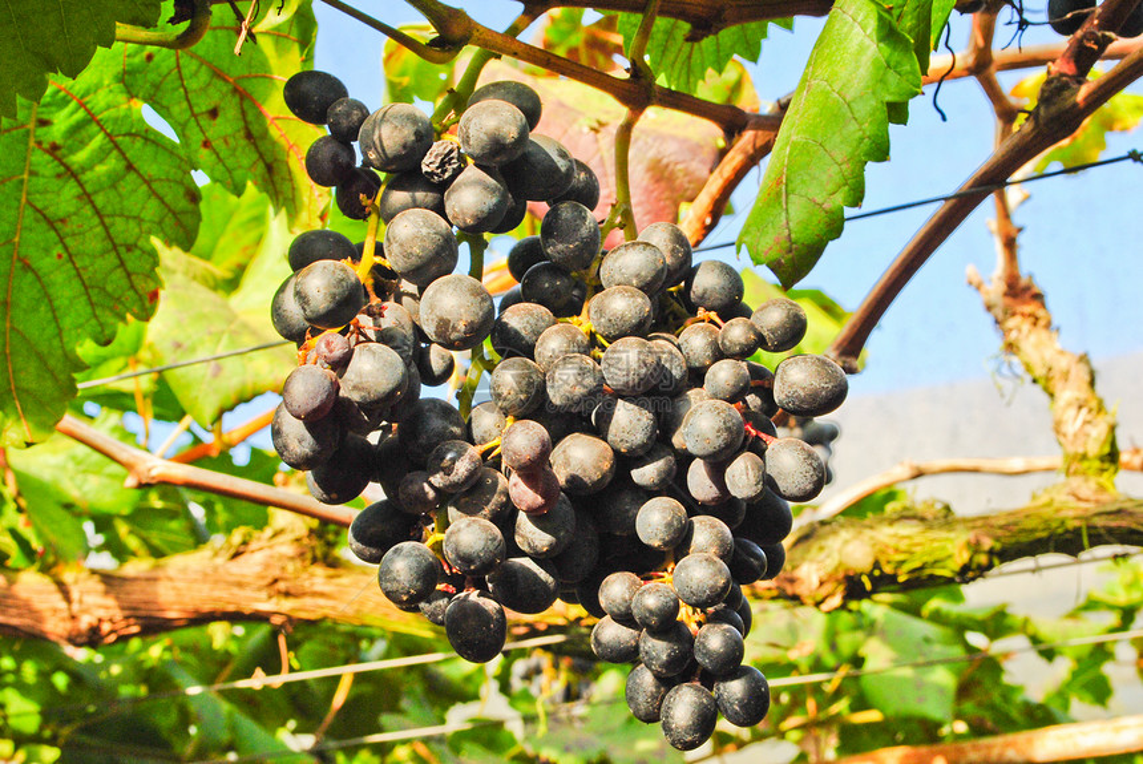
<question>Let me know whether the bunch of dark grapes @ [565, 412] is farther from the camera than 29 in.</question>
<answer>No</answer>
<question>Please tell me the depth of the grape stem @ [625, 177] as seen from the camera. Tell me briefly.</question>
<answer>That's 17.9 in.</answer>
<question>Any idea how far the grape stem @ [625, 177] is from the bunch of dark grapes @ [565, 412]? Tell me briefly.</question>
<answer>Estimated: 3.7 in.</answer>
